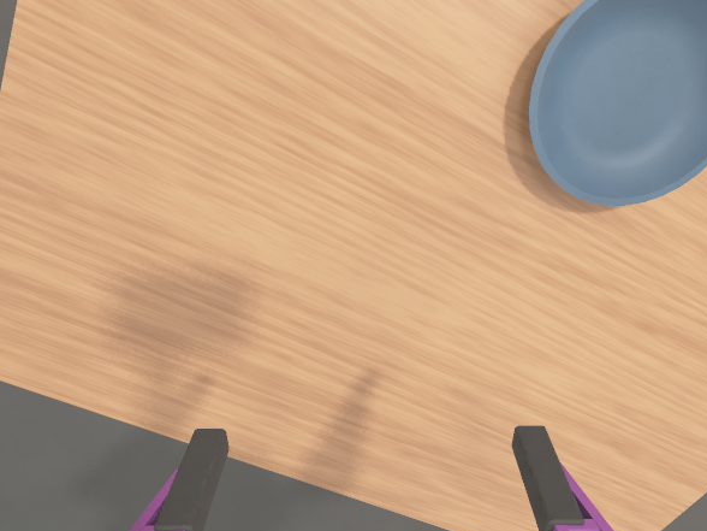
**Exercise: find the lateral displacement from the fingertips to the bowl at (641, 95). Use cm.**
right 10.2 cm

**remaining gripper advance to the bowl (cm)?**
10.9 cm

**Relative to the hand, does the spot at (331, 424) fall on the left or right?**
left

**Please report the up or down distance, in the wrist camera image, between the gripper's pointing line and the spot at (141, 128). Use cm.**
up 5.1 cm

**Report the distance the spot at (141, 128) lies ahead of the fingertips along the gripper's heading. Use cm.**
11.0 cm

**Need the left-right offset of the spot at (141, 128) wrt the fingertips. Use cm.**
left 8.6 cm

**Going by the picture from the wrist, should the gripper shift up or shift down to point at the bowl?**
up

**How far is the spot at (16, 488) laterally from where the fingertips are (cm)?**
left 19.7 cm

